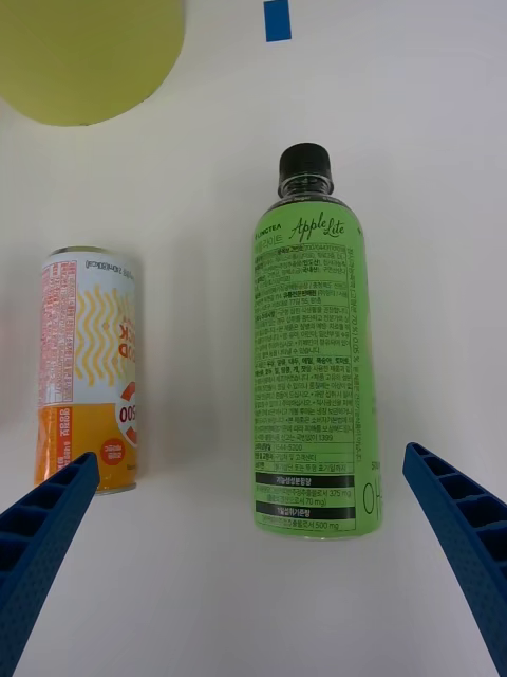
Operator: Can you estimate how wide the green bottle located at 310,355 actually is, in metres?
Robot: 0.059 metres
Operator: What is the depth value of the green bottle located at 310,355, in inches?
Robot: 7.5 inches
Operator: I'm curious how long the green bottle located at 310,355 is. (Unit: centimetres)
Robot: 20.3 centimetres
